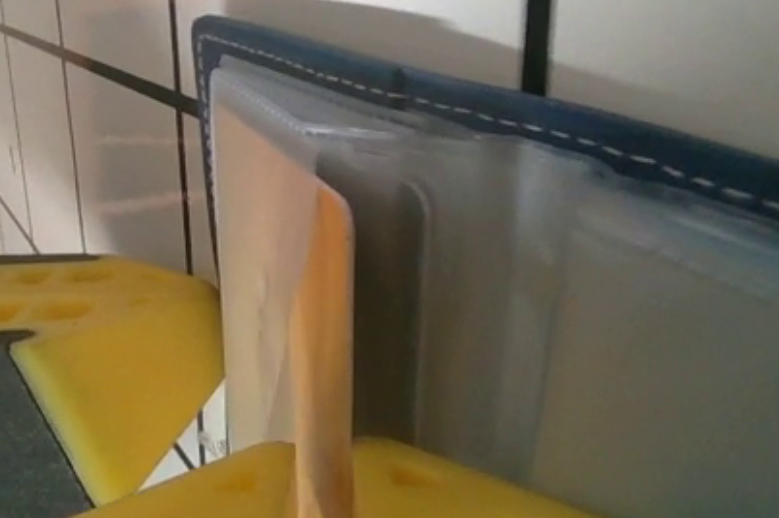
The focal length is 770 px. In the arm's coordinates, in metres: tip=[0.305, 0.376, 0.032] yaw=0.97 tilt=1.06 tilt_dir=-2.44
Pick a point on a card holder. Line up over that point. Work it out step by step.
Card holder: pixel (772, 190)
Where the gripper would land: (339, 473)
Gap right in the picture ≈ 0.040 m
Gap up in the picture ≈ 0.042 m
Picture right, in the arm's axes = (cos(yaw), sin(yaw)) = (cos(0.97), sin(0.97)) = (0.565, 0.825)
Picture up, in the arm's axes = (-sin(yaw), cos(yaw)) = (-0.825, 0.565)
Move = gap right × picture right + gap up × picture up = 0.040 × (0.565, 0.825) + 0.042 × (-0.825, 0.565) = (-0.012, 0.057) m
Target = tip + move = (0.305, 0.376) + (-0.012, 0.057) = (0.293, 0.433) m
Distance to move = √((-0.012)² + 0.057²) = 0.058 m
Lined up before the move (within 0.02 m)? 0.058 ≥ 0.02, so no
